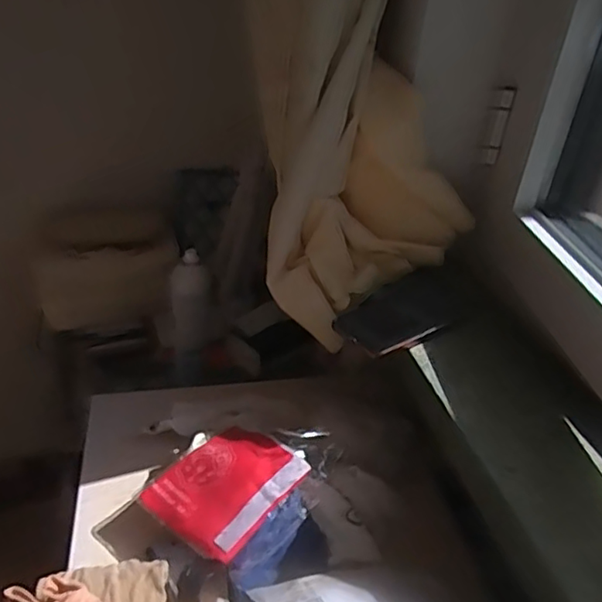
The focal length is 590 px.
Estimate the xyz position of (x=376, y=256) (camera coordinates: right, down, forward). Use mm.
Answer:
(91, -54, 716)

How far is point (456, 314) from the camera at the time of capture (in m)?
0.671

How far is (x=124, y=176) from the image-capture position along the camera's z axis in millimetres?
1052

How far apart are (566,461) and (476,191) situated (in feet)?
1.140

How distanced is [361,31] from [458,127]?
0.167 metres

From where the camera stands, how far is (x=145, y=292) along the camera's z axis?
40.95 inches

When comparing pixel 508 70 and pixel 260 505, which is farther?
pixel 508 70

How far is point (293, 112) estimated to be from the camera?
0.631 metres

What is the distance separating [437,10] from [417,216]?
223mm

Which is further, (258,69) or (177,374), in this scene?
(177,374)

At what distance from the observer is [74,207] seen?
1.054 meters

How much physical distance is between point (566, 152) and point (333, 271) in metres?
0.285

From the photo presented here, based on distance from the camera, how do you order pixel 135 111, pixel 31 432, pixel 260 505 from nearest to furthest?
1. pixel 260 505
2. pixel 135 111
3. pixel 31 432

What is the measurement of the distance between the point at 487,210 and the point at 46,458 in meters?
1.181

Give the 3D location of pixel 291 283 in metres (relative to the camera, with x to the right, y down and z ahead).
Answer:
(-0.011, -0.020, 0.683)

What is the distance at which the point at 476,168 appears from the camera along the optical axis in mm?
719

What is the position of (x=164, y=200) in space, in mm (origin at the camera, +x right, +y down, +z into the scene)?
(-256, -187, 1107)

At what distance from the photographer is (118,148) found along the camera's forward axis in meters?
0.997

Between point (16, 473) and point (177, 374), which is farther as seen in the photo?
point (16, 473)

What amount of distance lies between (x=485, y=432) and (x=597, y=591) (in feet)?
0.506

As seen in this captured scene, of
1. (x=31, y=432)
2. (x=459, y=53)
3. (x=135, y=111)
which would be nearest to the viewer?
(x=459, y=53)

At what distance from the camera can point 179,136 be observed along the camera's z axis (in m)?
1.028

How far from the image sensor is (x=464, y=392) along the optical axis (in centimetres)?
57.4
